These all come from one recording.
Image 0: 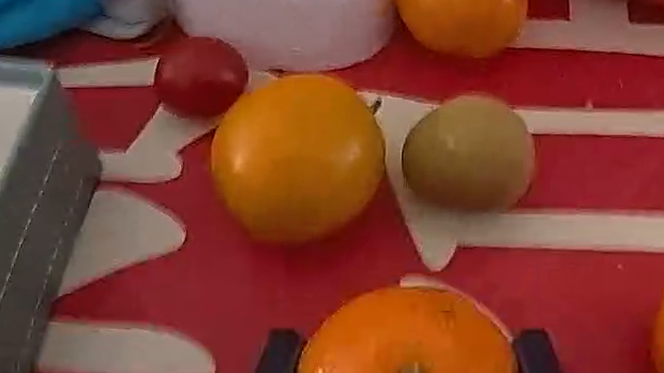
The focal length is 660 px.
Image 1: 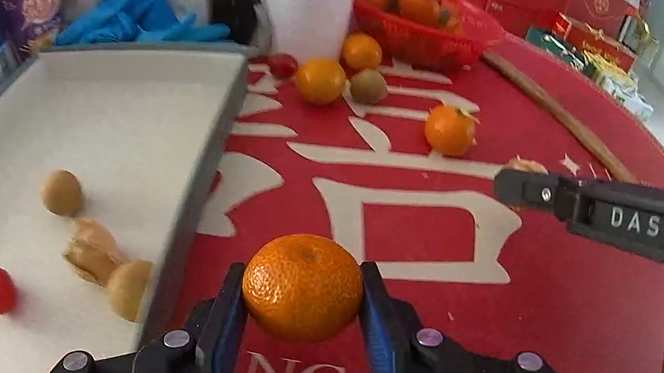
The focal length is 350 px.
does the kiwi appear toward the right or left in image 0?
right

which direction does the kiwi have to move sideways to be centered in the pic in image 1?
right

